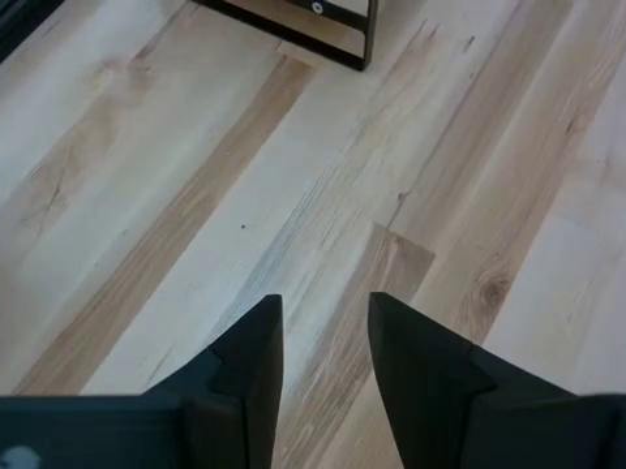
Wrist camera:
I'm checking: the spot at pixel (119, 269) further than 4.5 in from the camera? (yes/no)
yes
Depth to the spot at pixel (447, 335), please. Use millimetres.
Around 81 mm.
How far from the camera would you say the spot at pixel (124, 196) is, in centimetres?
Its depth is about 28 cm.
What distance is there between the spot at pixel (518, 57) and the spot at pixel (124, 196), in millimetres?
289 mm
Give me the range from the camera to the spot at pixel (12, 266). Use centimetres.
Depth: 26 cm.
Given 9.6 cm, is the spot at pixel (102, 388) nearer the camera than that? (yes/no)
no
